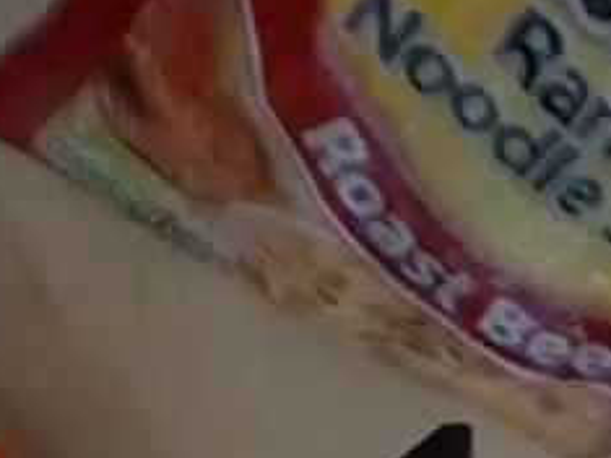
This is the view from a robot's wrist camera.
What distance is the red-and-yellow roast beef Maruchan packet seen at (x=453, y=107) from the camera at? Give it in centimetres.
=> approximately 10.6 cm
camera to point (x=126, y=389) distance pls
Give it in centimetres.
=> approximately 17.1 cm
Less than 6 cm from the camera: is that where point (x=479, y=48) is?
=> no
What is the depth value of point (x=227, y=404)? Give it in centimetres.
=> approximately 17.0 cm
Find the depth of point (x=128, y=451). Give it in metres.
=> approximately 0.173 m
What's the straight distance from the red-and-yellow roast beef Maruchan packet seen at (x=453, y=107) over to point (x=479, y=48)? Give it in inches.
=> approximately 0.3 in
